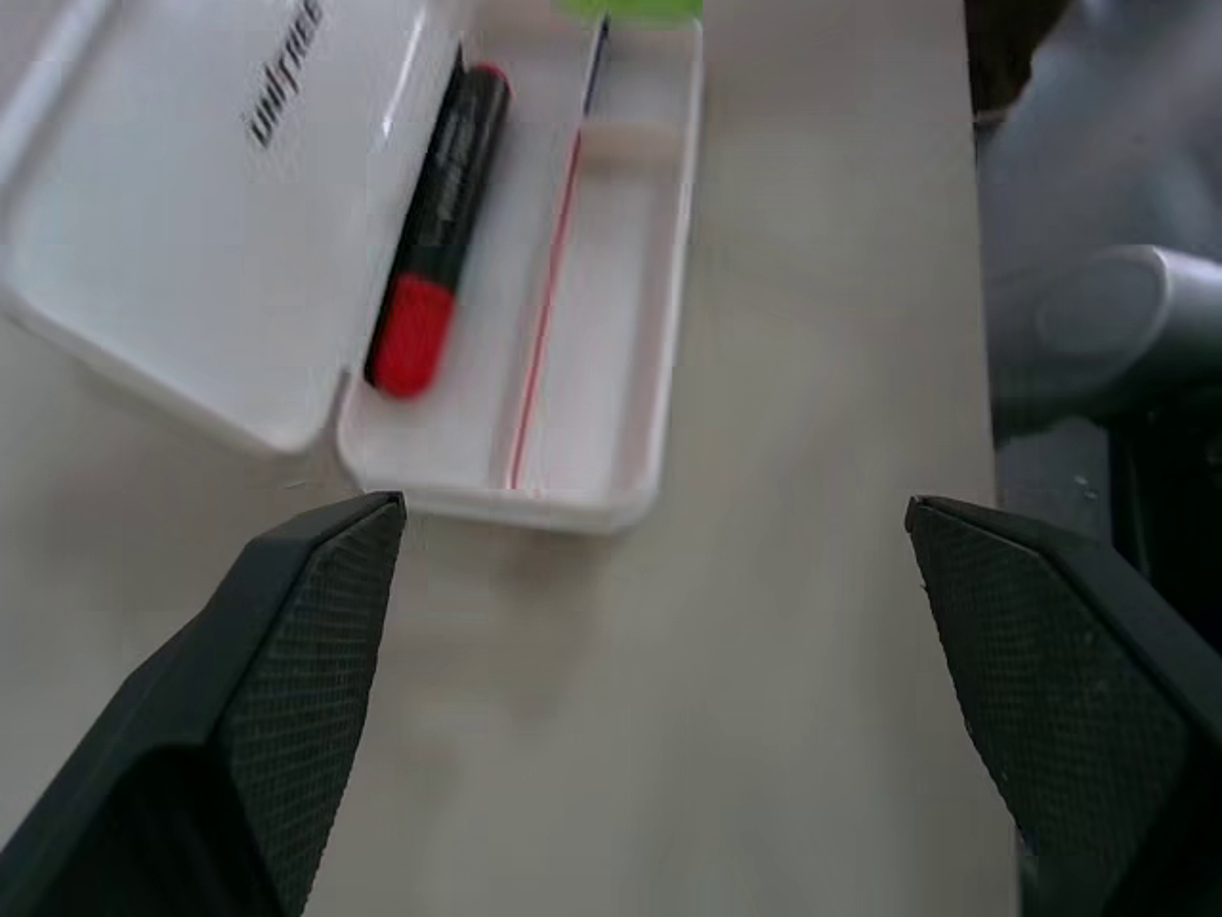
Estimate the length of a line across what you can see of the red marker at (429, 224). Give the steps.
True size: about 1.9 cm
Edges: (407, 218), (470, 236)
Size in pixels = sqrt((470 - 407)^2 + (236 - 218)^2) = 66 px
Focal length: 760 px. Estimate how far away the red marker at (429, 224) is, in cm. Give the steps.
Distance = focal length * true size / size in pixels = 760 * 1.9 / 66 = 21.9 cm
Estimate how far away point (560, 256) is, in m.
0.23
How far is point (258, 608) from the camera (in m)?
0.07
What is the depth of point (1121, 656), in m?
0.06
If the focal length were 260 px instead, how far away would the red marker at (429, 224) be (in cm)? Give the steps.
Distance = focal length * true size / size in pixels = 260 * 1.9 / 66 = 7.5 cm
